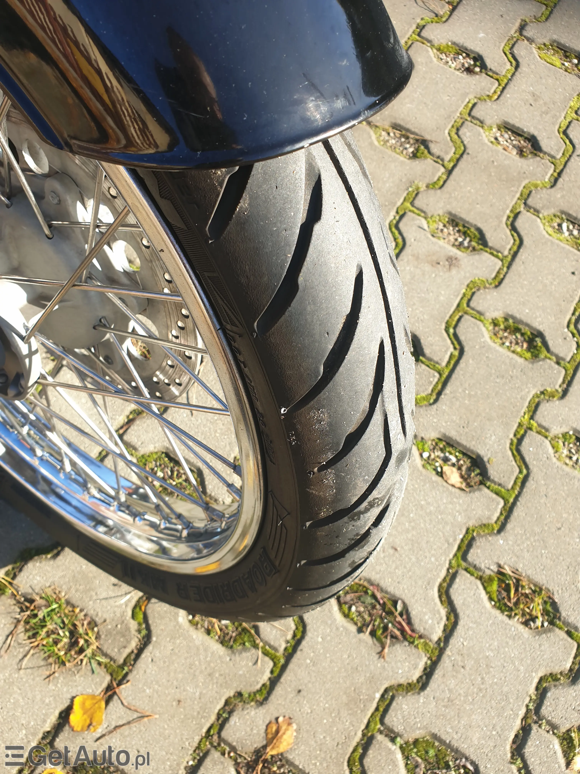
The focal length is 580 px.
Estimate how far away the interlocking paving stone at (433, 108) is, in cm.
96.6
